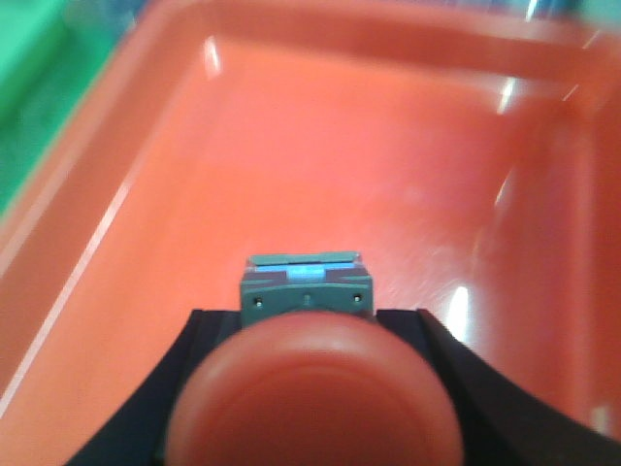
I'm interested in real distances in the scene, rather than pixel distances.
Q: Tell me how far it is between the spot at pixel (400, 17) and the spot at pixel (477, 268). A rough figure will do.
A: Best guess: 13cm.
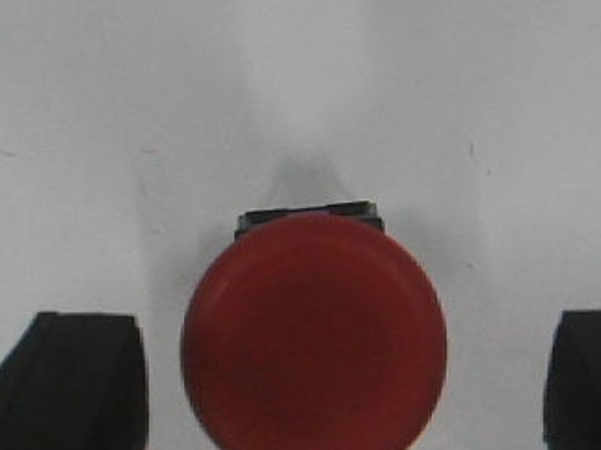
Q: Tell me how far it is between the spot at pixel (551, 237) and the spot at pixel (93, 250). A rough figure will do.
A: Best guess: 11cm.
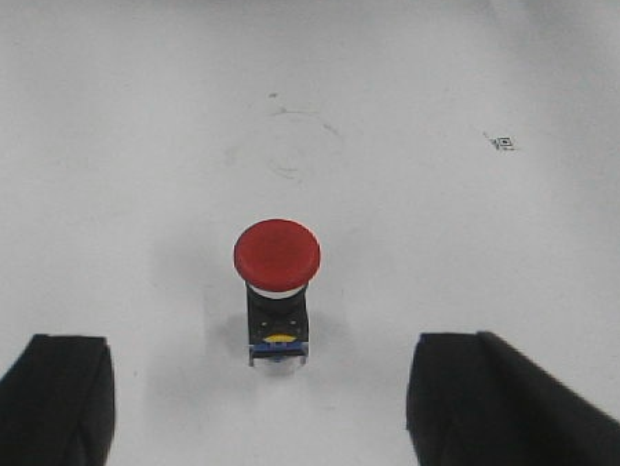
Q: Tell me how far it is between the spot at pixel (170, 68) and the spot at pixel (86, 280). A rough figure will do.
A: Best guess: 18cm.
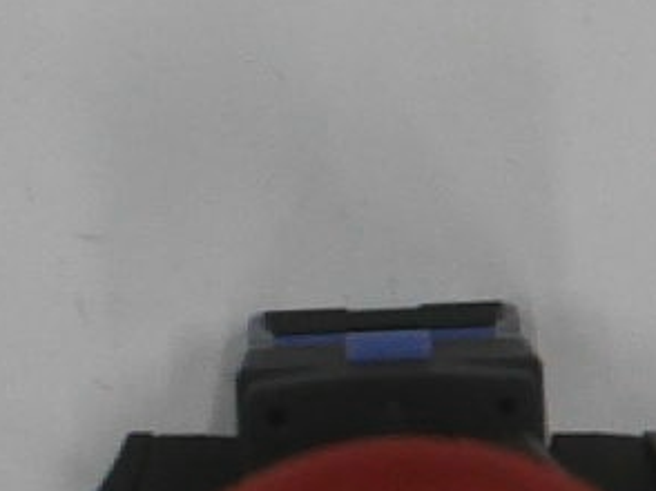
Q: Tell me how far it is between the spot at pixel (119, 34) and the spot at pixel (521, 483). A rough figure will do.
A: Best guess: 8cm.
